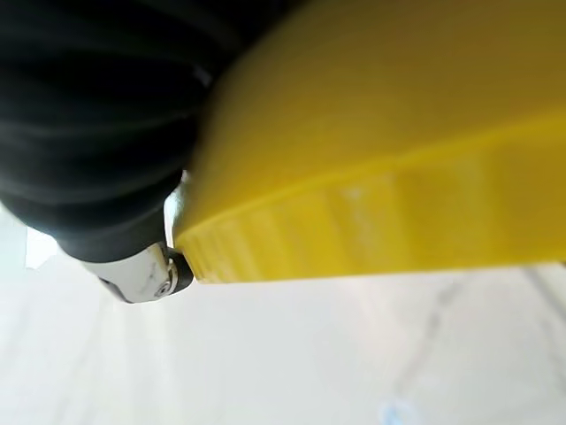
(1) Depth order question: does the spot at (247, 380) come after the spot at (147, 285) going away from the camera?
a. Yes
b. No
Solution: a
(2) How far away from the viewer does the spot at (145, 201) sit?
a. 1.5 inches
b. 2.4 inches
Solution: b
(3) Tell me the distance from the viewpoint to the spot at (208, 217).
a. 4.9 inches
b. 2.5 inches
Solution: b
(4) Give me the direct distance from the spot at (247, 380) to the spot at (147, 285).
a. 36.2 inches
b. 23.1 inches
Solution: b
